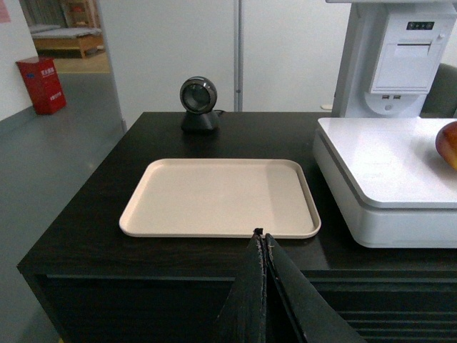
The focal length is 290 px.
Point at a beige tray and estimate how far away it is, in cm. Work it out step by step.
Pixel: (215, 196)
Edge pixels: (131, 197), (312, 199)
Apparent size = sqrt((312 - 131)**2 + (199 - 197)**2) = 181 px
Physical size ~ 30.0 cm
Distance from the camera = focal length * physical size / apparent size = 290 * 30.0 / 181 = 48.1 cm
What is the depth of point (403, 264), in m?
0.370
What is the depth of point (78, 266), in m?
0.375
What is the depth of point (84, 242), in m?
0.410
